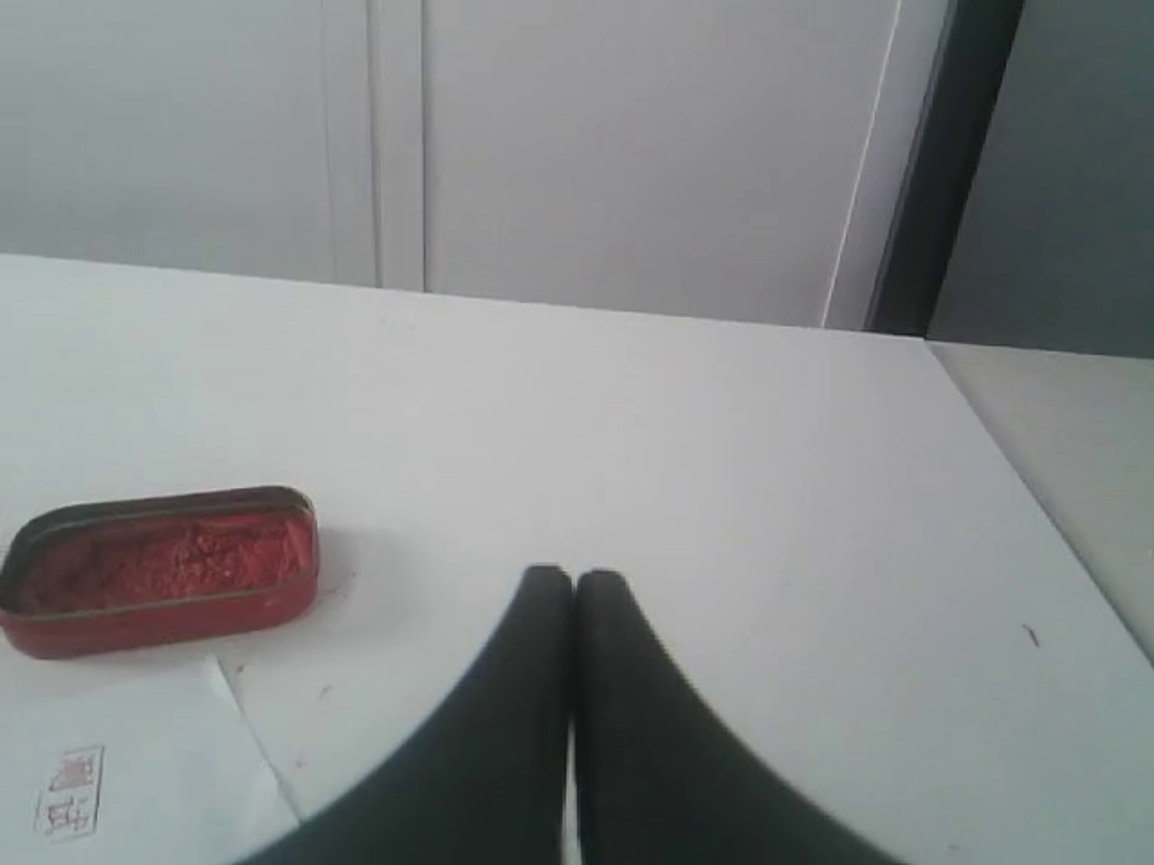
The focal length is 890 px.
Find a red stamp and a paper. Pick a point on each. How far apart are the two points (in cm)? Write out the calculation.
Red stamp: pixel (69, 797), depth ≈ 33.2 cm
Paper: pixel (146, 770), depth ≈ 34.5 cm
Difference in the image plane ≈ 2.4 cm
Depth difference = 34.5 - 33.2 = 1.3 cm
Distance = sqrt(difference in the image plane^2 + depth difference^2) = sqrt(2.4^2 + 1.3^2) = 2.7 cm
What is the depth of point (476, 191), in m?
0.869
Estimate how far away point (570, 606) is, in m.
0.100
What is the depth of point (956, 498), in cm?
53.1
